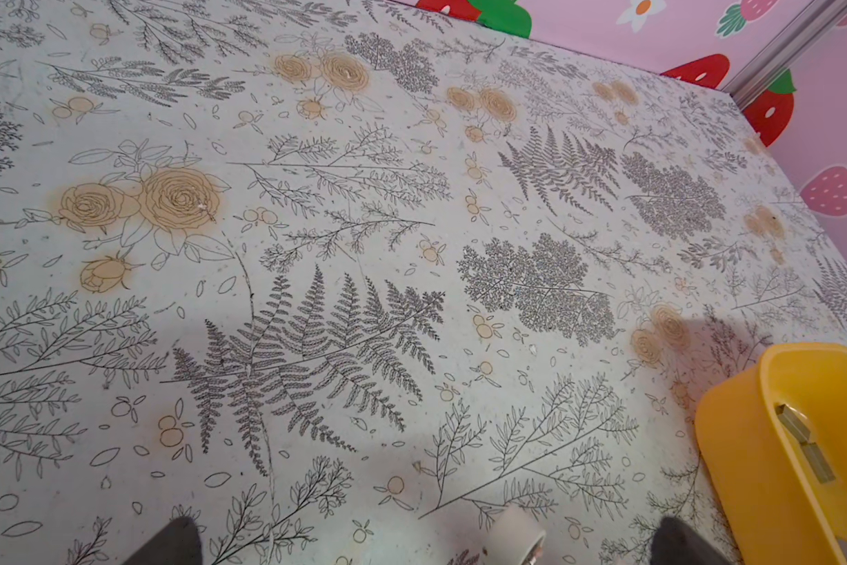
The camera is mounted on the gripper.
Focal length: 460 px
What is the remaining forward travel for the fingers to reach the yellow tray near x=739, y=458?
14.9 centimetres
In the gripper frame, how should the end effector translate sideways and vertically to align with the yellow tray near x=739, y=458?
right by 19.9 centimetres, down by 14.0 centimetres
